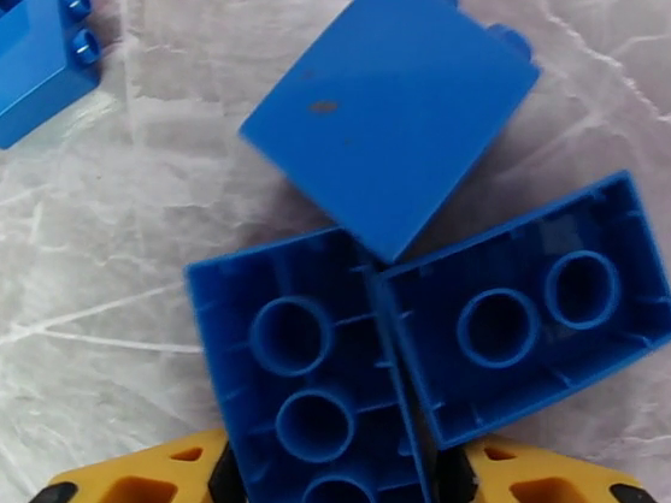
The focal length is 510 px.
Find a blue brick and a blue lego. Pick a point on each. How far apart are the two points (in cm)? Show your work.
Blue brick: pixel (302, 364), depth ≈ 7.9 cm
Blue lego: pixel (404, 92), depth ≈ 7.4 cm
Offset across the image ≈ 4.5 cm
Depth offset = 7.9 − 7.4 = 0.5 cm
Distance = √(offset across the image² + depth offset²) = √(4.5² + 0.5²) = 4.5 cm
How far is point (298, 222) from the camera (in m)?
0.107
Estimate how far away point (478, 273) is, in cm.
7.9
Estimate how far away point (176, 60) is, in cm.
11.6
